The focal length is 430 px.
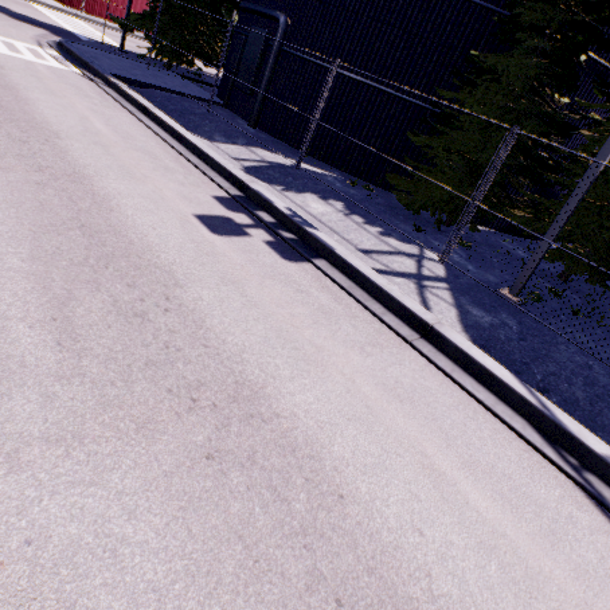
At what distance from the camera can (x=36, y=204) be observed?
219 inches

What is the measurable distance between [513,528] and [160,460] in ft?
10.2

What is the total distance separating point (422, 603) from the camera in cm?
315

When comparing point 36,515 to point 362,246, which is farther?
point 362,246

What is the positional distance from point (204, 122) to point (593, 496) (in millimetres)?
13828

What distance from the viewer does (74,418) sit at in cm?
327

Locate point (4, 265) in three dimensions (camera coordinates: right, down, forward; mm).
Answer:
(-3067, -422, 4351)

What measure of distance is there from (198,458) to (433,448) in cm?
239

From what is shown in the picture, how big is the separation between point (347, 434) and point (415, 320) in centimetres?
274

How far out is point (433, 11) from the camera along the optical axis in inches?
472

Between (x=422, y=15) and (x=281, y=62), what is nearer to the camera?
(x=422, y=15)

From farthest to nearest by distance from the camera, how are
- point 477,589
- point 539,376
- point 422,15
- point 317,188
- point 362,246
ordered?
point 422,15 → point 317,188 → point 362,246 → point 539,376 → point 477,589

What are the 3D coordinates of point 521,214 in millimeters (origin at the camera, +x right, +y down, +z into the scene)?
(6044, -2571, 11803)

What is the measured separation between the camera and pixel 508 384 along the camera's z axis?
5628 mm

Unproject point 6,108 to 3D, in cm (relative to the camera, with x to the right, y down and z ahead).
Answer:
(-595, -394, 814)

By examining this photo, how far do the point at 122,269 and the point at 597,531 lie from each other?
5629 mm

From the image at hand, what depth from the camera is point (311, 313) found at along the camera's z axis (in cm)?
584

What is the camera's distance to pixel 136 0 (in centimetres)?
3446

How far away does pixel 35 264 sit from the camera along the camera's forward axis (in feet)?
14.9

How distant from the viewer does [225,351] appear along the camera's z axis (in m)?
4.53

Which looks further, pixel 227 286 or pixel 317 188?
pixel 317 188

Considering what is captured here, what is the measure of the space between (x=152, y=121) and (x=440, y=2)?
9.10 metres

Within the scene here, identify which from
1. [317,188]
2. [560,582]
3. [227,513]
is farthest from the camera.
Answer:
[317,188]
